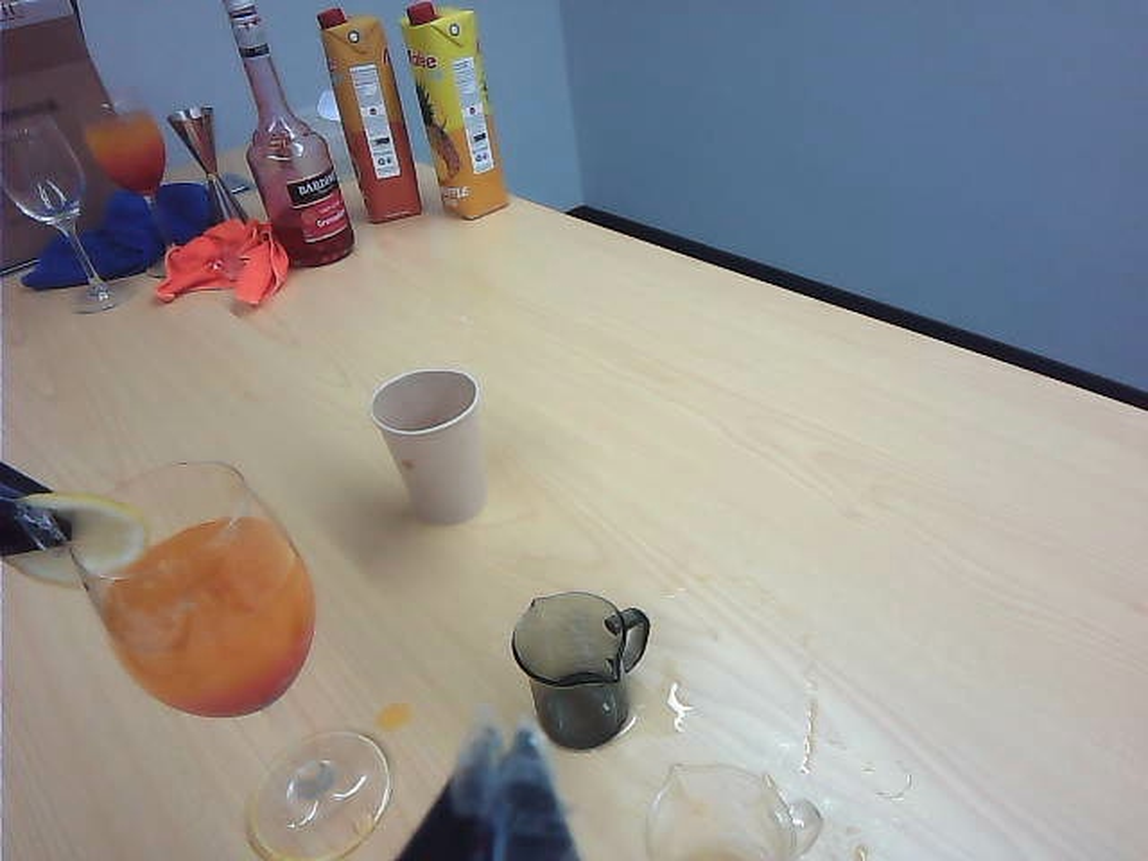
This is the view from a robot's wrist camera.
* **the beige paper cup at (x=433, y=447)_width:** 0.061 meters
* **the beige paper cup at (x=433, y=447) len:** 0.108 meters
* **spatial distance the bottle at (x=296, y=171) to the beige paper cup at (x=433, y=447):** 0.542 meters
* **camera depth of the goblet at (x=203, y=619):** 0.310 meters
